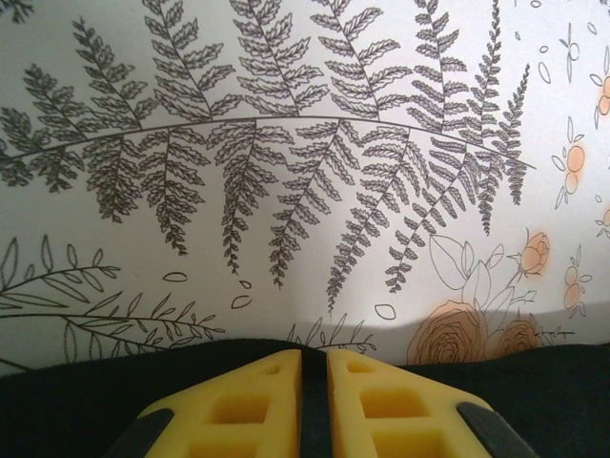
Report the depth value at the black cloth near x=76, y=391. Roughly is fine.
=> Roughly 3 in.
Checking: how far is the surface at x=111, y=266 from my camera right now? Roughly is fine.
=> Roughly 3 in.
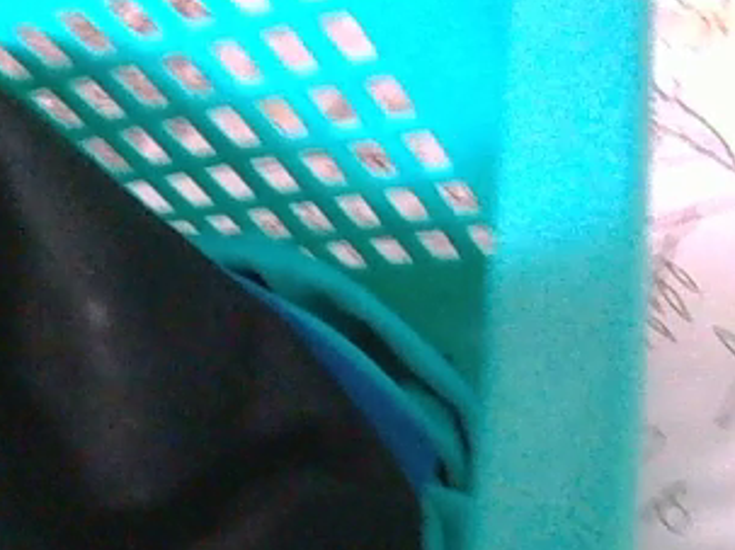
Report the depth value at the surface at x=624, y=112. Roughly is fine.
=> Roughly 3 in.
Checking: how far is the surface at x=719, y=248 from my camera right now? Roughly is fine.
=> Roughly 7 in.
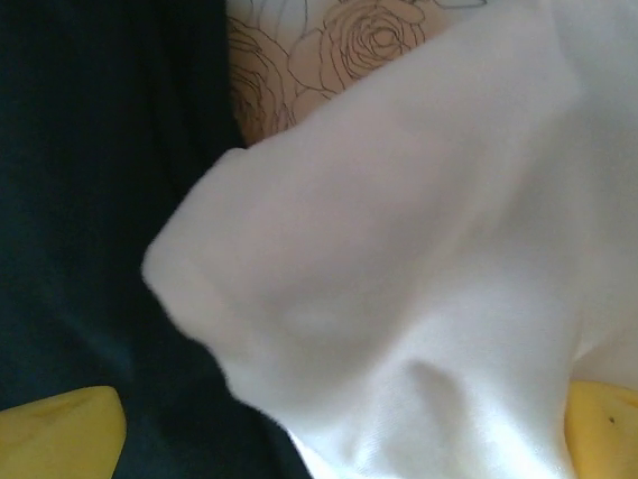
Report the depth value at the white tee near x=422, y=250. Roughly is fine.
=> Roughly 4 in.
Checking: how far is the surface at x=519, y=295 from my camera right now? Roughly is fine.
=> Roughly 4 in.
